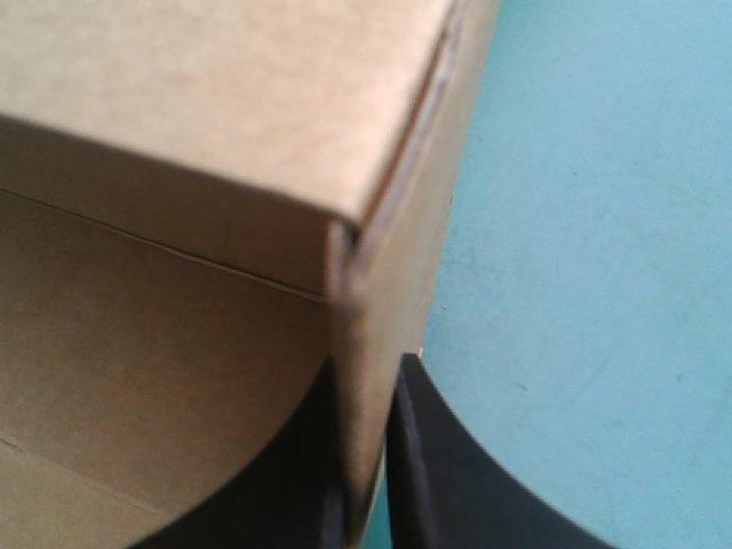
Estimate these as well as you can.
is the spot at (437, 352) closer than 50 centimetres to the camera
Answer yes or no.
Answer: Yes
Which has more distance from the camera: the spot at (578, 286) or the spot at (341, 462)?
Answer: The spot at (578, 286)
Determine whether the spot at (691, 130) is located at a distance greater than 20 centimetres from the camera. Answer yes or no.
Answer: Yes
